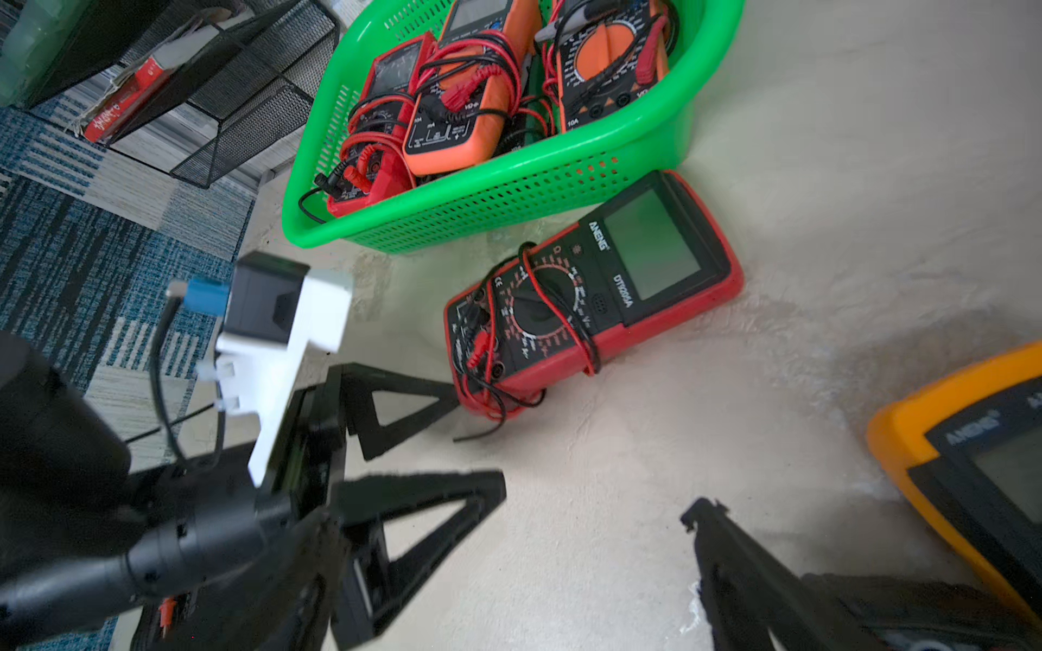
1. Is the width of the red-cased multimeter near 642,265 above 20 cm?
no
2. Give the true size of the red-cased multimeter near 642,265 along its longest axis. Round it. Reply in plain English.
It's about 18 cm long.
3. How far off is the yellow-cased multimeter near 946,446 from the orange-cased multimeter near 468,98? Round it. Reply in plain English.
Looks like 30 cm.
